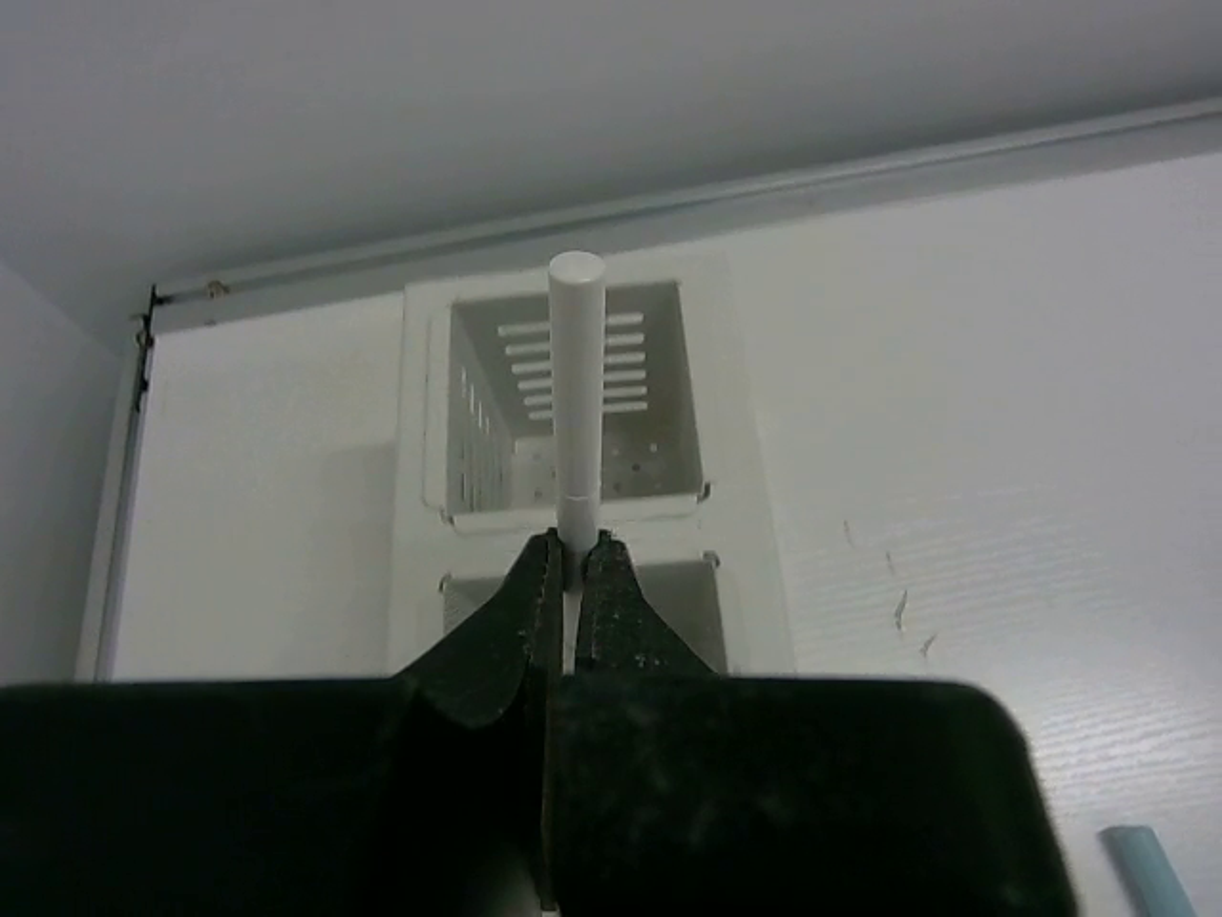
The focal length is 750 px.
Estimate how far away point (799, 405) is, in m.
0.361
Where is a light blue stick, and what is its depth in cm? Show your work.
Location: (1142, 864)
Edges: (1127, 884), (1170, 862)
Size in pixels = sqrt((1170 - 1127)**2 + (884 - 862)**2) = 48 px
True size ~ 1.6 cm
Distance = focal length * true size / size in pixels = 750 * 1.6 / 48 = 25.0 cm
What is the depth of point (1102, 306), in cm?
37.1
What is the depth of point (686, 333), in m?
0.230
